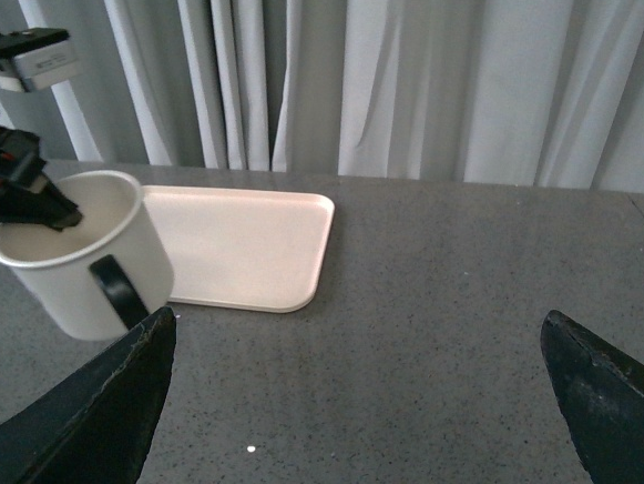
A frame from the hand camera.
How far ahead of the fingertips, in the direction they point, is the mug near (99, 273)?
It's 152 millimeters.
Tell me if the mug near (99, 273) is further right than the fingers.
nope
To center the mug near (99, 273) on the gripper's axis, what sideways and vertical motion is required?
The gripper should go 152 millimeters left and 100 millimeters down.
